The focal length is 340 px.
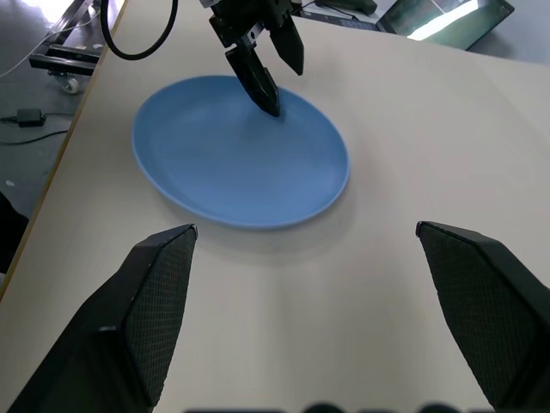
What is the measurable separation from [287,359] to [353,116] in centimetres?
26.9

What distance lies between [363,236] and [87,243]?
0.198 meters

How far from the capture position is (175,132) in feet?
0.952

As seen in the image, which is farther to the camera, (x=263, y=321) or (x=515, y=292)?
(x=263, y=321)

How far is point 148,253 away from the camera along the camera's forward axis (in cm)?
7.5

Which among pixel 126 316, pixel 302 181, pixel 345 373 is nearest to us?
pixel 126 316

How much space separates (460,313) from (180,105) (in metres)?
0.285

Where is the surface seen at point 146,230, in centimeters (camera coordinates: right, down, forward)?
(-8.5, 1.6, 23.0)

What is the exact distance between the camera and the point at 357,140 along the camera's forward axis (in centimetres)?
34.5

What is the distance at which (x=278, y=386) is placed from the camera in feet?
0.613

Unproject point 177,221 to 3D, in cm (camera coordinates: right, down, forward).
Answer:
(-6.6, 1.0, 23.9)

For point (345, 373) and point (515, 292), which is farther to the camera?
point (345, 373)

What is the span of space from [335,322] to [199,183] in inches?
5.56

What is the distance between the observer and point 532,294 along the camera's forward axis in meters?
0.064

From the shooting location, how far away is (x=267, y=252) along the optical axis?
240mm

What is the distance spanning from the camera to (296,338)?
20.5 cm

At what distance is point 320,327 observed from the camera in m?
0.213

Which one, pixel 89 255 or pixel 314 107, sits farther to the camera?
pixel 314 107

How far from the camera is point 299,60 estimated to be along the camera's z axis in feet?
1.100

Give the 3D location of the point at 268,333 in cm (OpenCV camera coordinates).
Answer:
(-0.2, 7.6, 20.4)

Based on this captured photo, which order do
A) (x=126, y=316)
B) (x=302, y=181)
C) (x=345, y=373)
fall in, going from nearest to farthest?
(x=126, y=316)
(x=345, y=373)
(x=302, y=181)

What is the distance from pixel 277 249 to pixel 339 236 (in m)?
0.052

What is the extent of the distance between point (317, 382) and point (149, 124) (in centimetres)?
22.7
